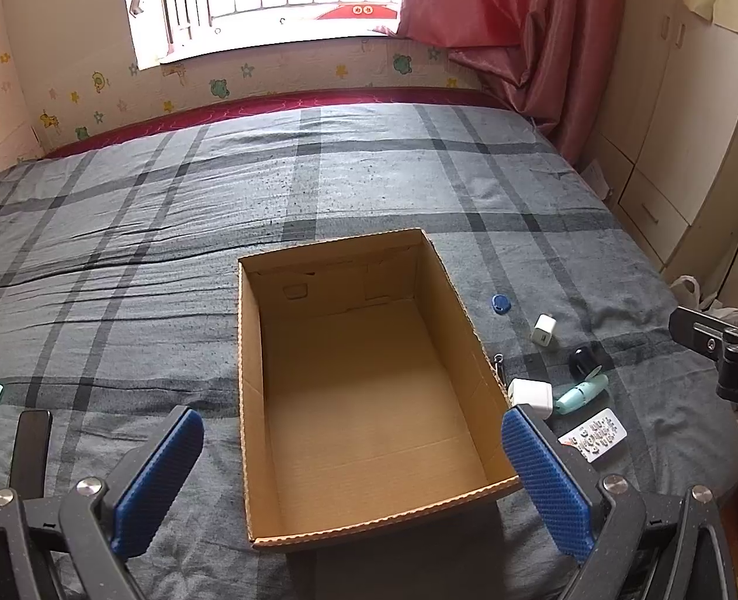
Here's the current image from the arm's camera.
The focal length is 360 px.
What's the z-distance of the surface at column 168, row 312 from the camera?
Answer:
48 cm
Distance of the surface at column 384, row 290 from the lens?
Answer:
47 cm
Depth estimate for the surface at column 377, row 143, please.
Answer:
79 cm
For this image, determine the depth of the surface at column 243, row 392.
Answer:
28 cm
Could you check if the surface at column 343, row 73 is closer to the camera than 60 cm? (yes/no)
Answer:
No
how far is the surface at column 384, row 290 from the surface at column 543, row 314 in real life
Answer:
22 cm
